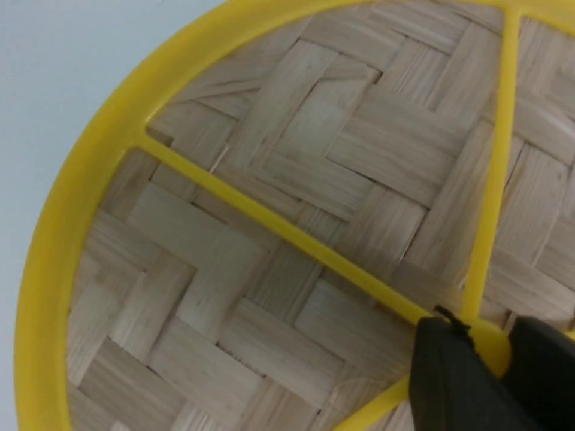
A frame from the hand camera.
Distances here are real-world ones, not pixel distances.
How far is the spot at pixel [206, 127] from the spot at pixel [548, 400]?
10.5 centimetres.
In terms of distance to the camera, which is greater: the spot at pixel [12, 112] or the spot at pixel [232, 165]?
The spot at pixel [12, 112].
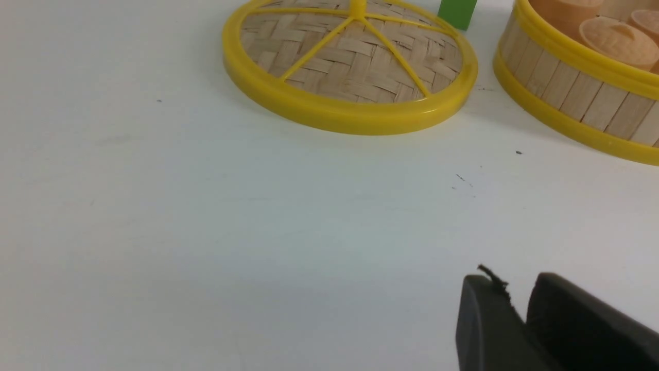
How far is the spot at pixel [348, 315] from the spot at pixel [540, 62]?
26.9 centimetres.
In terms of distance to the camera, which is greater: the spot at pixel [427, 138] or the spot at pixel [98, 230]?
The spot at pixel [427, 138].
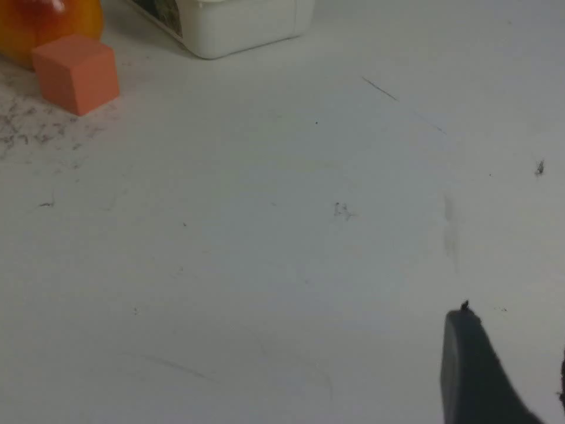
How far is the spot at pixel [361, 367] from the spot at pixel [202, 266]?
9.0 centimetres.
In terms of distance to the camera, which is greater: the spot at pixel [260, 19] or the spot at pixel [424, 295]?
The spot at pixel [260, 19].
